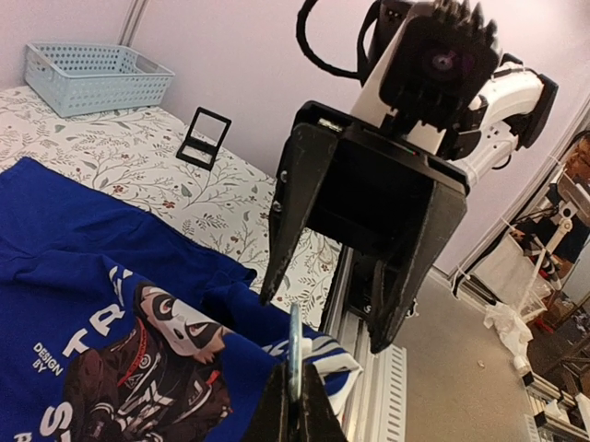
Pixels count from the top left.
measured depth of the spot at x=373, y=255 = 18.2 cm
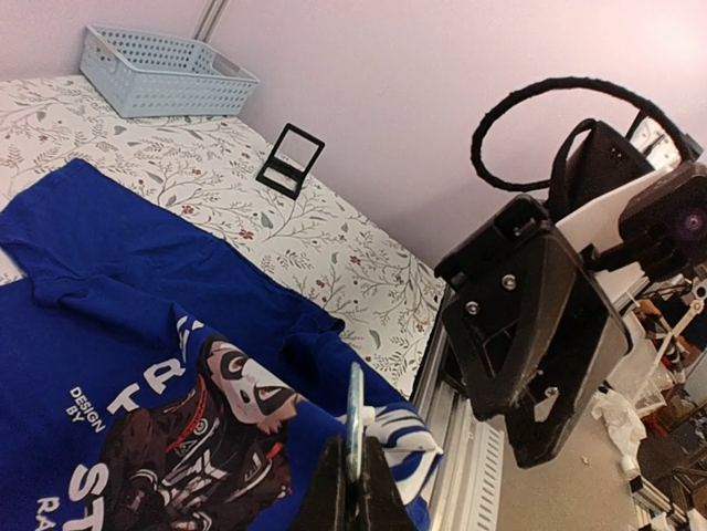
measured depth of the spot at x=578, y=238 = 15.4 cm
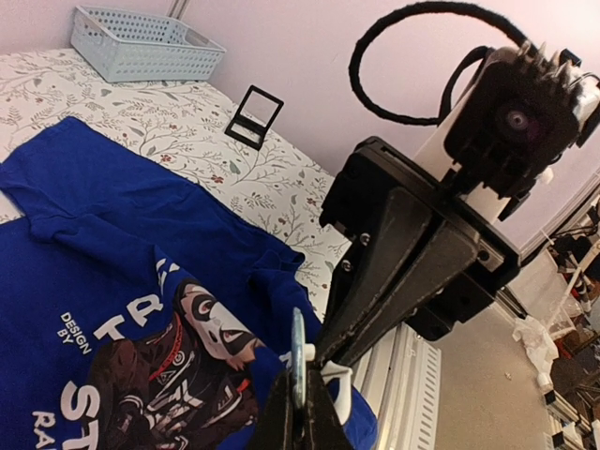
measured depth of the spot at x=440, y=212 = 12.4 cm
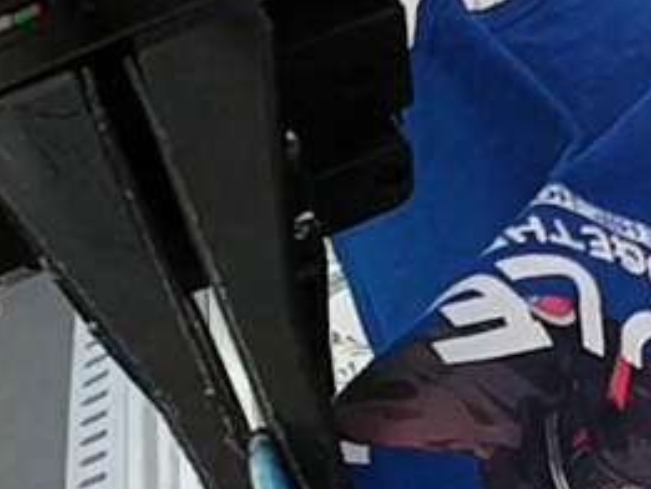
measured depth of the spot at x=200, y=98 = 11.5 cm
